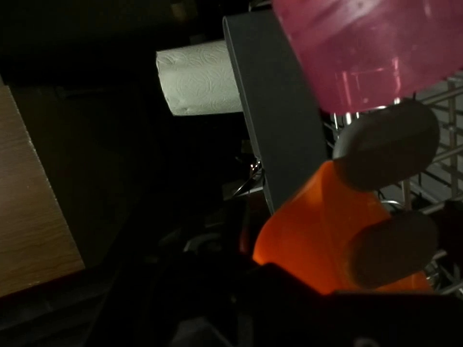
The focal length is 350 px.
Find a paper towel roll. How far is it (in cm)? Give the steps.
Pixel: (194, 69)
Opposite edges: (192, 46), (204, 114)
Size in pixels = √((204 - 192)² + (114 - 46)²) = 69 px
Physical size ≈ 12.9 cm
Depth = focal length × physical size / size in pixels = 350 × 12.9 / 69 = 65.4 cm
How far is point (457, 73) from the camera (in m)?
0.238
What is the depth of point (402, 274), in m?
0.198
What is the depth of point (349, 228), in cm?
18.6
